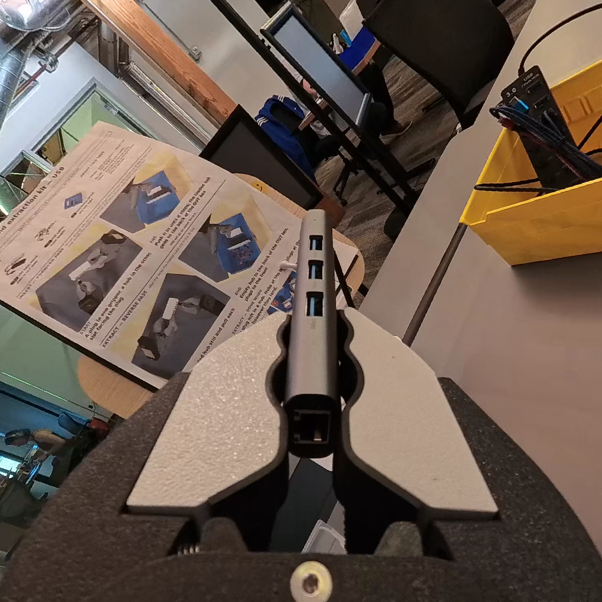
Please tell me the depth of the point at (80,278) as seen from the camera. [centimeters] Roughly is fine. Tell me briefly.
From the viewpoint of this photo, the point at (80,278) is 43 cm away.
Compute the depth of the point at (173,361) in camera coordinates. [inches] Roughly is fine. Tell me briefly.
The point at (173,361) has a depth from the camera of 16 in.
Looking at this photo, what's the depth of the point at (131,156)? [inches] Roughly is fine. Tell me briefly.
The point at (131,156) appears at a camera distance of 20 in.
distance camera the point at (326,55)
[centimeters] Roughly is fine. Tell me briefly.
The depth of the point at (326,55) is 102 cm.
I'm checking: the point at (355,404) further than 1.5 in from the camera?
yes
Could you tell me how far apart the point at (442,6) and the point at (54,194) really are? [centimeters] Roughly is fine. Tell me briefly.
Between the point at (442,6) and the point at (54,194), the distance is 143 cm.
